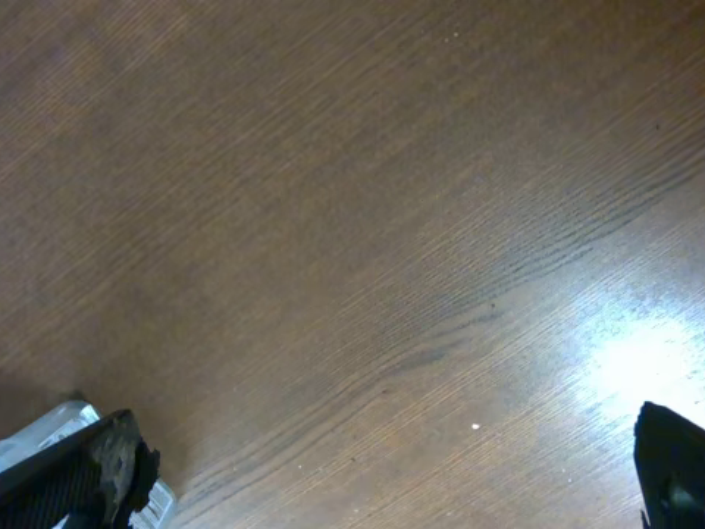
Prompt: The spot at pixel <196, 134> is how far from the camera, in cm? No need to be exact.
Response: approx. 31 cm

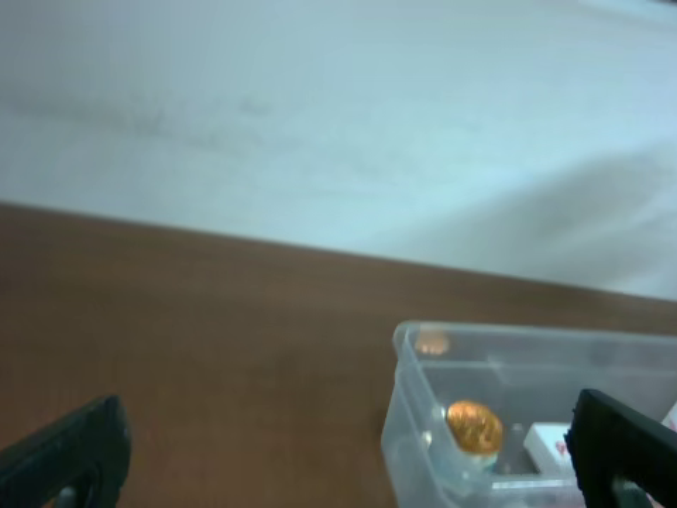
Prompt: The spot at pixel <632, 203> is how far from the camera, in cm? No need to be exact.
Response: approx. 65 cm

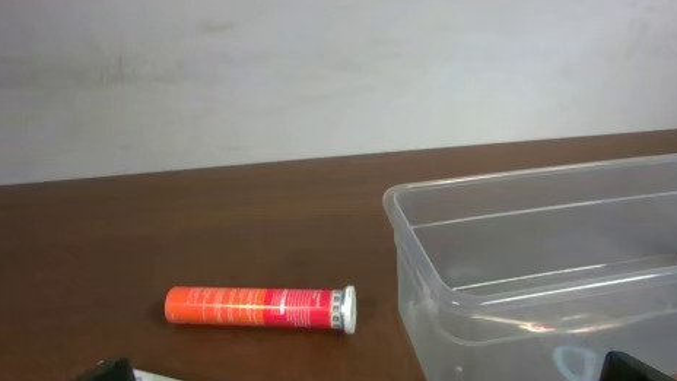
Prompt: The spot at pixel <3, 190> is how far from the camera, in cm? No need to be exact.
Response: approx. 59 cm

